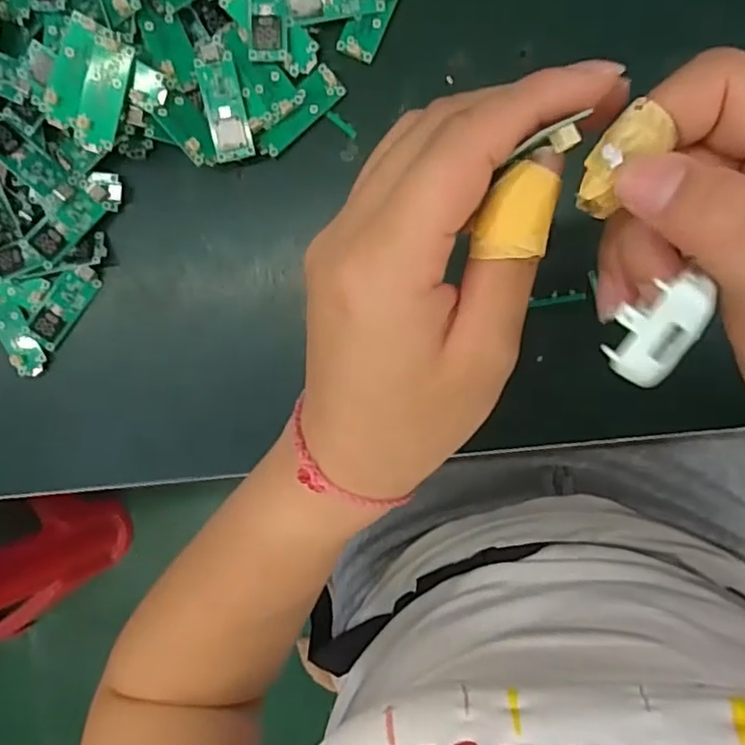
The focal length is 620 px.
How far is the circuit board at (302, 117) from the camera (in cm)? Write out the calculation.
Opposite edges: (258, 153), (336, 76)
Actual span ≈ 5.3 cm
Span in the image = √((336 − 258)² + (153 − 76)²) = 110 px
Distance from the camera = focal length × actual span / span in the image = 620 × 5.3 / 110 = 29.9 cm
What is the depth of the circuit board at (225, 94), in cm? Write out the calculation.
Opposite edges: (211, 41), (240, 161)
Actual span ≈ 6.0 cm
Span in the image = √((240 − 211)² + (161 − 41)²) = 123 px
Distance from the camera = focal length × actual span / span in the image = 620 × 6.0 / 123 = 30.2 cm
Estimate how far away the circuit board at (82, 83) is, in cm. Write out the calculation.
Opposite edges: (107, 28), (75, 141)
Actual span ≈ 5.6 cm
Span in the image = √((107 − 75)² + (141 − 28)²) = 117 px
Distance from the camera = focal length × actual span / span in the image = 620 × 5.6 / 117 = 29.7 cm
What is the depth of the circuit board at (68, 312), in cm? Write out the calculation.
Opposite edges: (94, 267), (41, 344)
Actual span ≈ 5.0 cm
Span in the image = √((94 − 41)² + (344 − 267)²) = 93 px
Distance from the camera = focal length × actual span / span in the image = 620 × 5.0 / 93 = 33.3 cm
